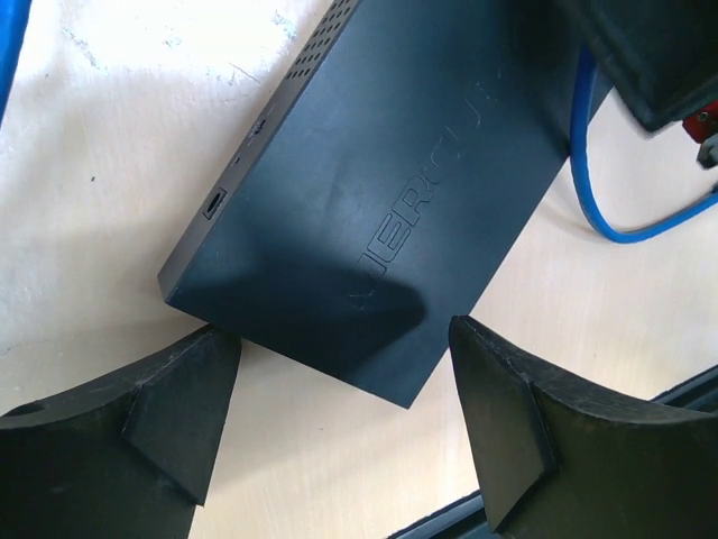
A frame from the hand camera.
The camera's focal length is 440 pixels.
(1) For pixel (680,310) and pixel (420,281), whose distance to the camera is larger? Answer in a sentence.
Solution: Pixel (680,310) sits farther back.
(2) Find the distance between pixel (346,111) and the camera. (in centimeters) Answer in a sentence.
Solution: It's about 12.1 centimeters away.
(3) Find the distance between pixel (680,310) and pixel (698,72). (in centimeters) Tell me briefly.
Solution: Approximately 26.0 centimeters.
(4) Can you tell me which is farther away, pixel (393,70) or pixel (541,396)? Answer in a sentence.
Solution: That would be pixel (393,70).
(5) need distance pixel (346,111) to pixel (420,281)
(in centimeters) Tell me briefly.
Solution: Estimated: 6.1 centimeters.
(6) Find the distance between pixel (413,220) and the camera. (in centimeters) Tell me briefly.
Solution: Maybe 14.2 centimeters.
